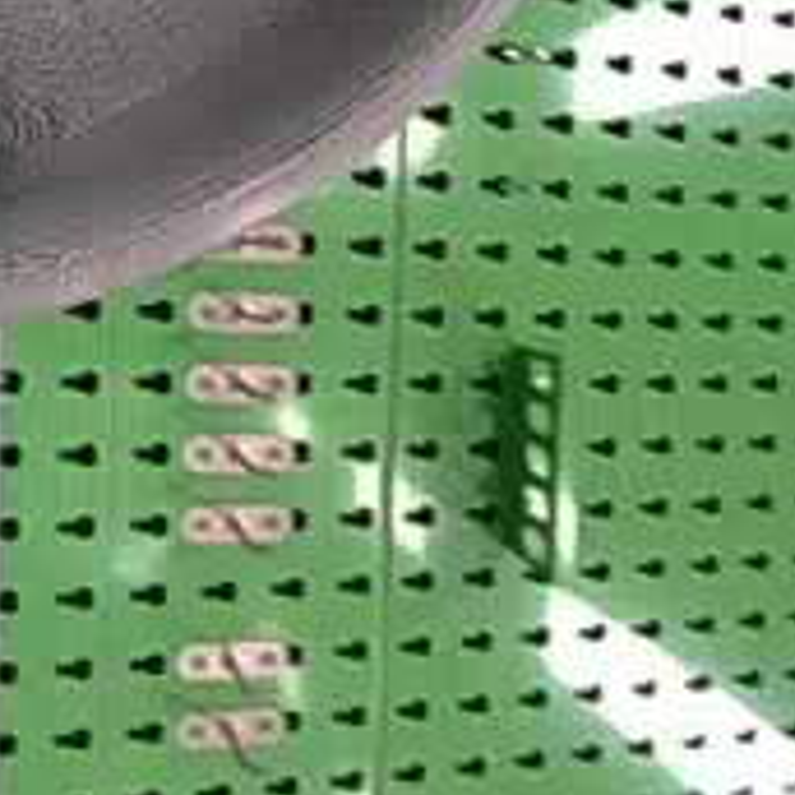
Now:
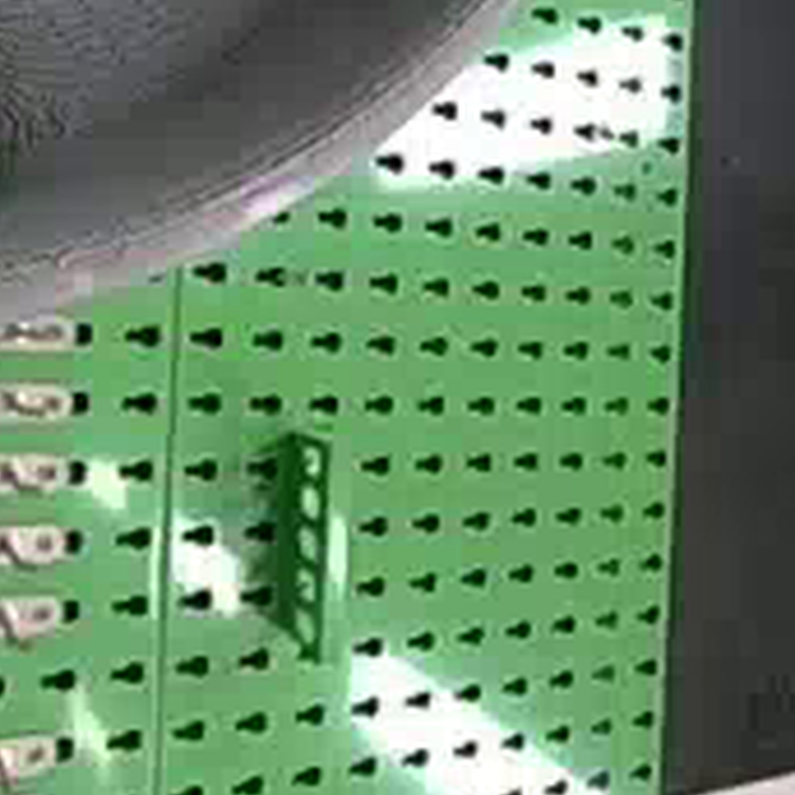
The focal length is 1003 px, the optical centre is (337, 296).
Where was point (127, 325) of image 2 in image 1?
[348, 234]
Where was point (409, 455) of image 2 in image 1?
[640, 373]
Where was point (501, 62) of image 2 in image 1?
out of view
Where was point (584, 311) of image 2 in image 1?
out of view
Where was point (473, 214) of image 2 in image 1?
[709, 119]
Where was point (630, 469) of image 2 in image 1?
out of view
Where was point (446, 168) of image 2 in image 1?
[678, 69]
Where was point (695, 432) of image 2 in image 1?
out of view
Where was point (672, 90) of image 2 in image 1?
out of view
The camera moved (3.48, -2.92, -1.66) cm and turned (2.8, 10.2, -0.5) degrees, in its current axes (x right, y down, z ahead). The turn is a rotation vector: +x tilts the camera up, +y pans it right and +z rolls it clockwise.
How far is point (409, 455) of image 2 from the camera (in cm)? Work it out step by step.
Same point in image 1: (640, 373)
Lens distortion: small
With the camera's turn undone = (640, 373) rotated by (-2.8, -10.2, 0.5) degrees = (453, 421)
Shift in x = 453 - 409 = 44 px
Pixels from centre = 453 - 337 = 116 px
Depth = (focal length · move right - pixels from centre · move ahead) / shift = (1003 · 3.48 - 116 · (-1.66)) / 44 = (3490.44 - (-192.56)) / 44 = 3683 / 44 = 83.7 cm
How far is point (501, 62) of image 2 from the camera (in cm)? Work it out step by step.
Same point in image 1: out of view, so can't triangulate
Depth by eye ≈ 86.6 cm
